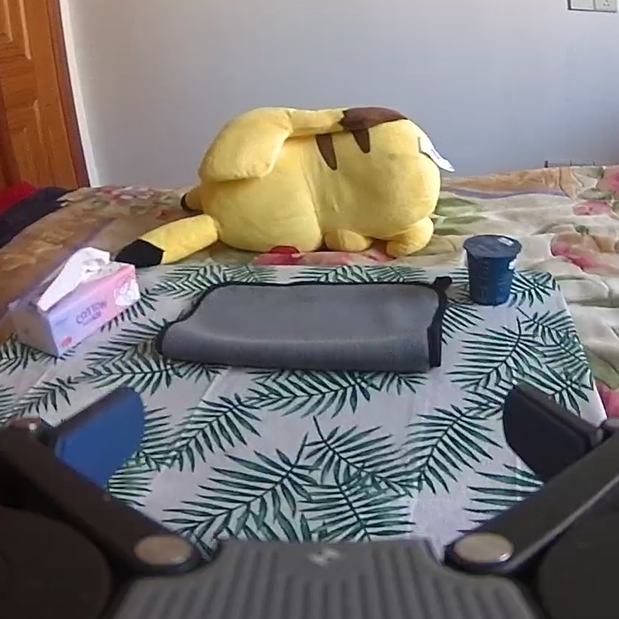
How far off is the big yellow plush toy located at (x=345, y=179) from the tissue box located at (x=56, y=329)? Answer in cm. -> 45.8cm
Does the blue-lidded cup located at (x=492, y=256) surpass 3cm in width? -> yep
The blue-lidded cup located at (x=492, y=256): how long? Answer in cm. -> 8.0cm
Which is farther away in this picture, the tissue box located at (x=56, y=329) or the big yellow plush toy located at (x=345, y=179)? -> the big yellow plush toy
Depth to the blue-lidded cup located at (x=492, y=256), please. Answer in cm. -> 57.9cm
